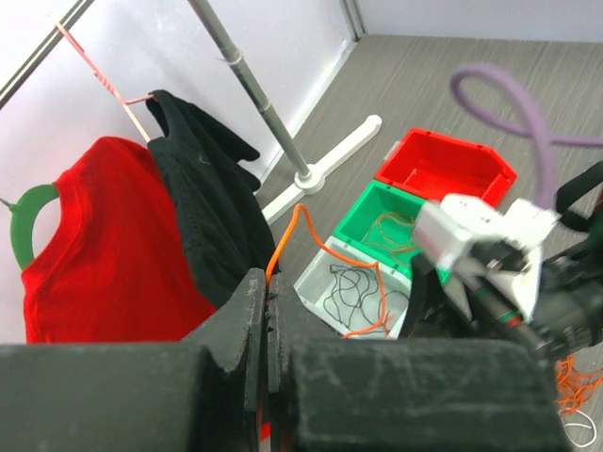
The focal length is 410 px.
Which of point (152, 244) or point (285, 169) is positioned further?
point (285, 169)

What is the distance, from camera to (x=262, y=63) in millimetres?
843

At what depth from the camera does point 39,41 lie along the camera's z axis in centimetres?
34.8

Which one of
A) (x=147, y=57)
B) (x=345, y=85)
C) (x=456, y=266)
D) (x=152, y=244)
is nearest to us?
(x=456, y=266)

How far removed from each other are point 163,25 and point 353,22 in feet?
1.76

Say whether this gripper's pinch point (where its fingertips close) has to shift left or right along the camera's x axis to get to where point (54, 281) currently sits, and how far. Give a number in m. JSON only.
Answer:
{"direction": "left", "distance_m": 0.231}

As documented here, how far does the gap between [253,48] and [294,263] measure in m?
0.44

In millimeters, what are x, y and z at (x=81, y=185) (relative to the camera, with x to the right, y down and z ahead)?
(-255, -48, 453)

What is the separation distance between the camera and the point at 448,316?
0.30m

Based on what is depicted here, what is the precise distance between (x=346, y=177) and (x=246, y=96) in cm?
26.4

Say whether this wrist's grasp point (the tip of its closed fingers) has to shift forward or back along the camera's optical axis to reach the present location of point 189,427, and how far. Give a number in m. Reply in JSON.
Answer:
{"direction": "back", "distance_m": 0.116}

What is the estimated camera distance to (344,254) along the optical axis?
0.67m

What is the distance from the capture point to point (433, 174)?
750 millimetres

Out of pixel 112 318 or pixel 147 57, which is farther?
pixel 147 57

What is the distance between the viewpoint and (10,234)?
366 millimetres

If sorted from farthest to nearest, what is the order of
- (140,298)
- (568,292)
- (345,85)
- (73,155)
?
1. (345,85)
2. (73,155)
3. (140,298)
4. (568,292)

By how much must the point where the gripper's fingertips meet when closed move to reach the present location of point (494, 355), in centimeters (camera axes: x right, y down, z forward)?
(3.0, -0.8, -11.3)

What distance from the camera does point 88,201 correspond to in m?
0.45

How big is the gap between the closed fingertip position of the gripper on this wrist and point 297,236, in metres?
0.65

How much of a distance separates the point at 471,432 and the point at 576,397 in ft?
2.02

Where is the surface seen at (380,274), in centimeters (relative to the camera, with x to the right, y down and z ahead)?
(12.1, 7.5, 64.2)

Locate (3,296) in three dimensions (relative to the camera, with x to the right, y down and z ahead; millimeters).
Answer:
(-448, 106, 574)

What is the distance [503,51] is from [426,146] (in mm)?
294

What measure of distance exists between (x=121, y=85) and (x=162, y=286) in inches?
13.12

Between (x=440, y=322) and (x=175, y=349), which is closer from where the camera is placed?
(x=175, y=349)

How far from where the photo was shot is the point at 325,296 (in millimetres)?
685

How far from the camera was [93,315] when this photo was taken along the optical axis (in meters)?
0.42
